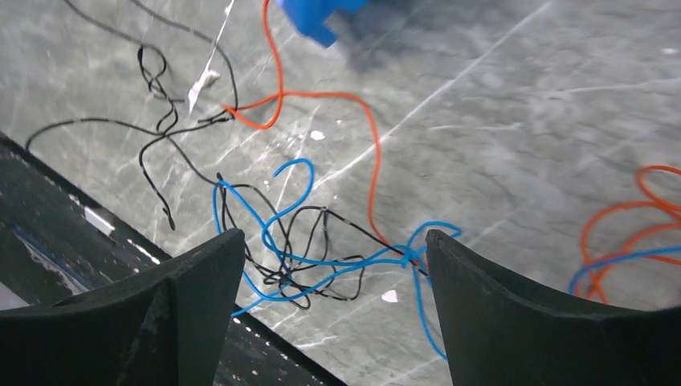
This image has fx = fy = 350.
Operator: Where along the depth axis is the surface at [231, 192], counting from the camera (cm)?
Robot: It's roughly 23.0 centimeters from the lens.
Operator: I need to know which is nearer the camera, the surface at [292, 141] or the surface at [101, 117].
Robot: Going with the surface at [292, 141].
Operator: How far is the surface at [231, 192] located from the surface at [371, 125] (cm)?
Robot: ~10.3 centimeters
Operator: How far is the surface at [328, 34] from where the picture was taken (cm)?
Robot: I'd estimate 16.0 centimeters.
